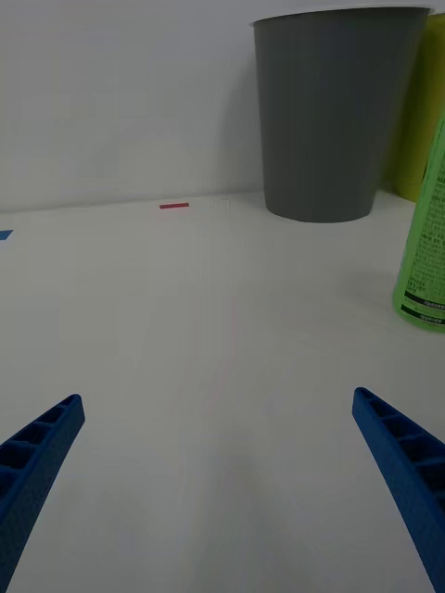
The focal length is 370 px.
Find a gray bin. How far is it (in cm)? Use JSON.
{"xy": [328, 111], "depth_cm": 41.0}
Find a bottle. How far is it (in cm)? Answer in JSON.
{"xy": [424, 241], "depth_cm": 26.0}
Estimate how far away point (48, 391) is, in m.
0.239
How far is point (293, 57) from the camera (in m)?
0.392
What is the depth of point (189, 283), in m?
0.361
